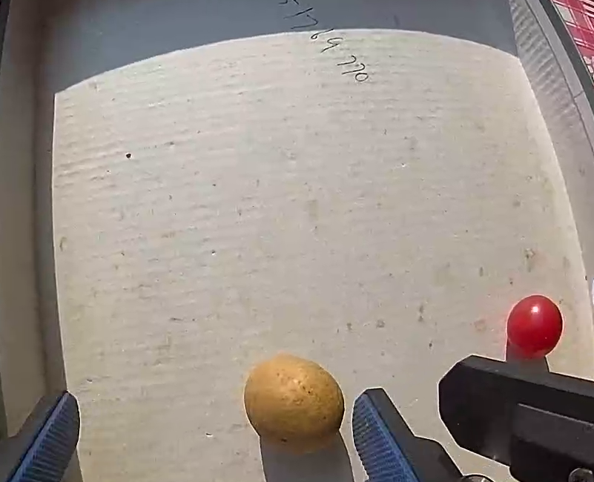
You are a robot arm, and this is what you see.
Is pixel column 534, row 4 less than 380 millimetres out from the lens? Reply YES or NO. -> YES.
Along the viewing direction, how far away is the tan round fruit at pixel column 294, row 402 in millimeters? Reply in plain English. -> It's roughly 109 millimetres from the lens.
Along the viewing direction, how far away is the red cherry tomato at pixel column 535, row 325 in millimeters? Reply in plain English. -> 130 millimetres from the camera.
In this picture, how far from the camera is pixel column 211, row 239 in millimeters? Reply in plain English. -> Roughly 138 millimetres from the viewpoint.
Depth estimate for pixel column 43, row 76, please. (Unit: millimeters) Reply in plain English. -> Maybe 144 millimetres.
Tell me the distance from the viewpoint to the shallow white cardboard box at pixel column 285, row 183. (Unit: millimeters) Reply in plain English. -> Maybe 145 millimetres.
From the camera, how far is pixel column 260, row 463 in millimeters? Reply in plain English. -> 125 millimetres from the camera.
